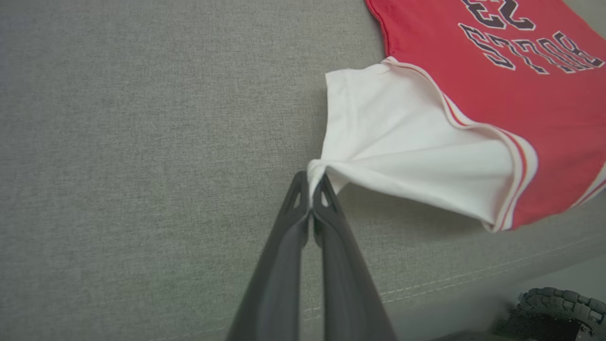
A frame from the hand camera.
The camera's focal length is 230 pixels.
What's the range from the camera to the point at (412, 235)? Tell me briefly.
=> Approximately 6.2 inches.
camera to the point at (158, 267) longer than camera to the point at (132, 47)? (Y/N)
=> N
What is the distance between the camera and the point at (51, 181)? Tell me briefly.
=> Estimated at 5.2 inches.
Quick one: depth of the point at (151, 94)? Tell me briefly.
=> Its depth is about 6.2 inches.
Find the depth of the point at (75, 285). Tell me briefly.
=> Close to 4.8 inches.
